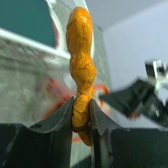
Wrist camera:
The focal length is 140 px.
**So how far away from us is the fruit at 81,66 in this picture?**
11 cm.

**Estimate, in the real 3D scene, the distance from the fruit at 81,66 to pixel 155,116.**
29 cm.

**Compare the depth of pixel 138,41 and pixel 166,140. Which is farther?**
Pixel 138,41.

**Hey, which is nearer the camera, pixel 161,42 or pixel 50,26?**
Pixel 50,26.

